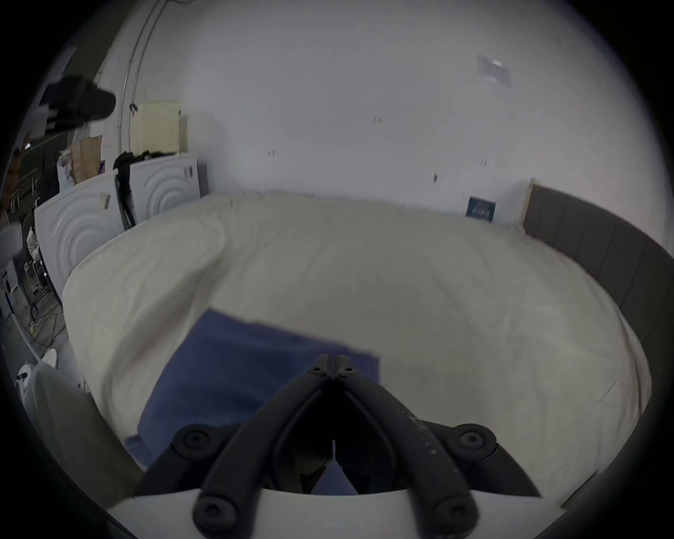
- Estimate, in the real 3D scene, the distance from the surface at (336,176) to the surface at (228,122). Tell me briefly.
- Looks like 90.4 centimeters.
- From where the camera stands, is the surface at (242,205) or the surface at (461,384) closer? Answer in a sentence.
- The closer one is the surface at (461,384).
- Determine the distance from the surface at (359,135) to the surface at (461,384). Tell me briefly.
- Roughly 112.7 centimeters.
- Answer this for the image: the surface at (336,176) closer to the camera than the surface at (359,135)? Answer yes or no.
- no
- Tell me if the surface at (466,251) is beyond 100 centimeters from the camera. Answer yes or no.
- no
